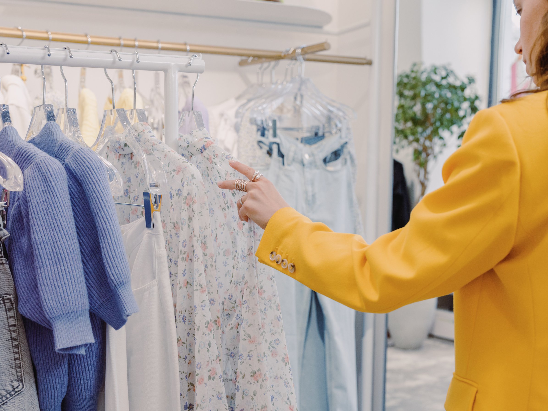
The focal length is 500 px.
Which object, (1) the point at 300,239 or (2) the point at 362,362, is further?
(2) the point at 362,362

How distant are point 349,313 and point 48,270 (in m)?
1.21

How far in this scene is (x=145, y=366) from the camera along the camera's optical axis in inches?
34.9

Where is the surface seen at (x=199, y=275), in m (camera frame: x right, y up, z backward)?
(-0.14, -0.13, -0.92)

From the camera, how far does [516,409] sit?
73cm

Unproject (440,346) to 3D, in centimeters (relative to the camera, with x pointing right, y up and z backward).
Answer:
(69, -58, -205)

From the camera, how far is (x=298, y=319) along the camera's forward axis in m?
1.66

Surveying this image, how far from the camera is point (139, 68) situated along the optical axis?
3.32ft

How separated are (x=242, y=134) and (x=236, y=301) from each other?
2.71 ft

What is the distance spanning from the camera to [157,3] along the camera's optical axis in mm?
1805

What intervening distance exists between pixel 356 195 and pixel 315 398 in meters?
0.84

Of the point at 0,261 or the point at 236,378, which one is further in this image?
the point at 236,378

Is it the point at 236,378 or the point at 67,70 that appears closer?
the point at 236,378

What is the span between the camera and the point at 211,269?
0.96m

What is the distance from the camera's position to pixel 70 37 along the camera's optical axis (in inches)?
50.0

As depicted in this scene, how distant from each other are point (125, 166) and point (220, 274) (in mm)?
297

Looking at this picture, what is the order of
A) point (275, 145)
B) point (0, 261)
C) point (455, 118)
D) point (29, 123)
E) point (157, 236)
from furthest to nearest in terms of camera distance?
point (455, 118)
point (275, 145)
point (29, 123)
point (157, 236)
point (0, 261)

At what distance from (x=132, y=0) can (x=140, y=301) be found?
1.28 metres

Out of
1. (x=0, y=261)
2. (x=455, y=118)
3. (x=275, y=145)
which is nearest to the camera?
(x=0, y=261)

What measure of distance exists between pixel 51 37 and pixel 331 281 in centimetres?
94

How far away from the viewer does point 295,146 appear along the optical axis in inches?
66.4

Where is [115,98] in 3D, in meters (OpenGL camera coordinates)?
(-0.49, 0.33, -1.55)

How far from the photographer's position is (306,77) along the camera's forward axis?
6.98ft
